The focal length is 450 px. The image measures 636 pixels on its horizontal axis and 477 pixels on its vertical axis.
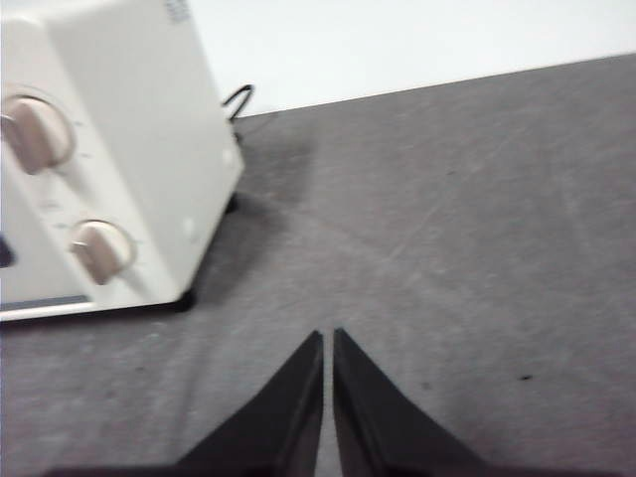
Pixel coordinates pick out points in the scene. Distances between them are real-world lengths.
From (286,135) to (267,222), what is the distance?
0.22 m

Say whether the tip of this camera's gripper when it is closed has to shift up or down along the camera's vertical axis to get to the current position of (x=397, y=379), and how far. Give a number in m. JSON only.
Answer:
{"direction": "down", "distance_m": 0.050}

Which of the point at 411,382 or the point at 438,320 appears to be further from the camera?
the point at 438,320

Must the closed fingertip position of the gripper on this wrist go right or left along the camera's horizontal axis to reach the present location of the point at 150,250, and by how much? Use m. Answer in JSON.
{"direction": "left", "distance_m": 0.110}

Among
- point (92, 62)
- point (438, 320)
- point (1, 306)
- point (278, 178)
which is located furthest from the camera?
point (278, 178)

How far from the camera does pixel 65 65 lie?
21.7 centimetres

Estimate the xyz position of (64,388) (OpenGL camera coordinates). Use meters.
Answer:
(-0.173, -0.100, -0.297)

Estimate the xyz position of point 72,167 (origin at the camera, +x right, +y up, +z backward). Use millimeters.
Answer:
(-139, 38, -247)

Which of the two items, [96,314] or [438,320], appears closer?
[438,320]

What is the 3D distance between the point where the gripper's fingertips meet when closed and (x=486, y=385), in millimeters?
152

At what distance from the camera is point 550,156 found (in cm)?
42.9

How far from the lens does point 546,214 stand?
0.35m

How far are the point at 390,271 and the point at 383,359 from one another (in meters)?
0.08

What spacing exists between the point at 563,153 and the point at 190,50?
348 millimetres

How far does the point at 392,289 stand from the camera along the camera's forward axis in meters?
0.32

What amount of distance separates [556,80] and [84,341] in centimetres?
61.6

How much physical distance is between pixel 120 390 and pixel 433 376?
195mm

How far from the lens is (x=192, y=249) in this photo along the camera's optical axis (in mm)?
320

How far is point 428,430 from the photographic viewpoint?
0.07 metres

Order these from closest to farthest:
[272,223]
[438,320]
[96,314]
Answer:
[438,320] < [96,314] < [272,223]

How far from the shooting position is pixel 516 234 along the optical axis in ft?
1.12

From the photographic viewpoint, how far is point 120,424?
0.26 m

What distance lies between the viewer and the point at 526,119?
0.51 m

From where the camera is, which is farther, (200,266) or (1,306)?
(200,266)

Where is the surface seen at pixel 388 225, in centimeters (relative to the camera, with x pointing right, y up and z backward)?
(5.3, 1.0, -38.5)

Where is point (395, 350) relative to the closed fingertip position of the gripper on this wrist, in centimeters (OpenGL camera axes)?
(4.1, -3.9, -14.7)

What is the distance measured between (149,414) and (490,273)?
23.6cm
